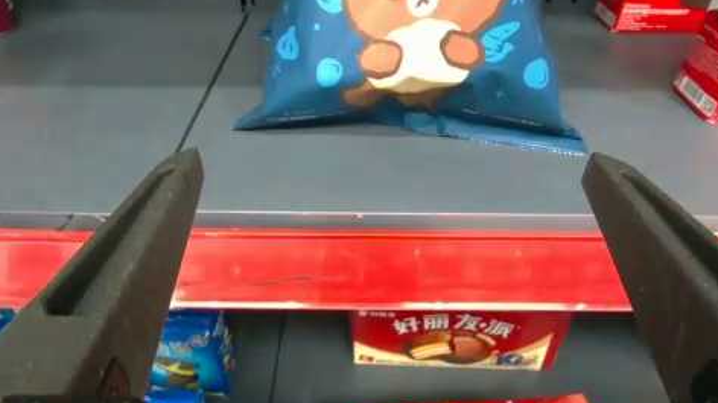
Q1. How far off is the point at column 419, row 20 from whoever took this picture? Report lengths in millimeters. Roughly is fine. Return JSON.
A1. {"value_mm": 253}

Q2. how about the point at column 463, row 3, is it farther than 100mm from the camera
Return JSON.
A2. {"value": true}

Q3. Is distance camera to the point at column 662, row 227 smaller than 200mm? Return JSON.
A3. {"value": true}

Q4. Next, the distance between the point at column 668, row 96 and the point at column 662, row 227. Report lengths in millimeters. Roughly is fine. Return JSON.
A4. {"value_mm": 309}

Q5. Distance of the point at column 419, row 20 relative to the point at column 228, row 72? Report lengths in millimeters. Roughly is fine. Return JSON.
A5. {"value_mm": 174}

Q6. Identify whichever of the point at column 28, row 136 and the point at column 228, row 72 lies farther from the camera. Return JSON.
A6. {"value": "point at column 228, row 72"}

